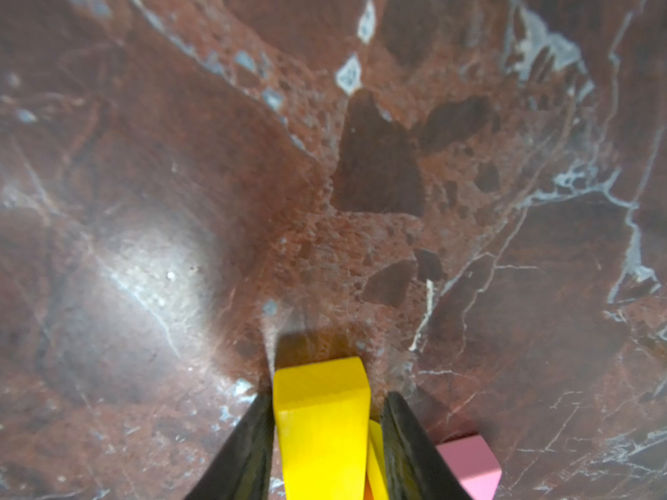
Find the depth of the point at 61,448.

~0.086 metres

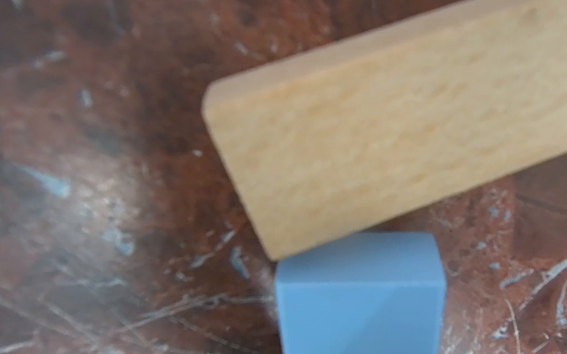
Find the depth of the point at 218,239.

~0.075 metres

